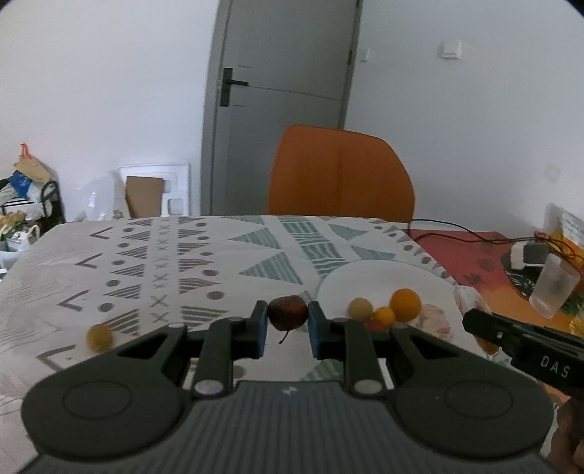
> Camera-wise, the orange fruit seen at column 404, row 305 or the grey door seen at column 281, row 91, which is closer?
orange fruit
> Relative to the patterned tablecloth seen at column 182, row 262, how far back does the orange chair seen at column 339, row 171 sit in millimeters? No need to be exact.
453
> Now determine: the small dark red fruit seen at column 288, row 312 or the yellow fruit seen at column 98, row 337, which is farther from the camera?
yellow fruit
> From pixel column 170, row 370, how far is the small dark red fruit seen at column 288, row 312 in millimeters? No need to be exact.
74
> Depth to pixel column 170, row 370, please. In millimeters, please. No need to be exact.
70
> Does the gap between the lens and pixel column 376, row 236 exceed 800 millimetres?
no
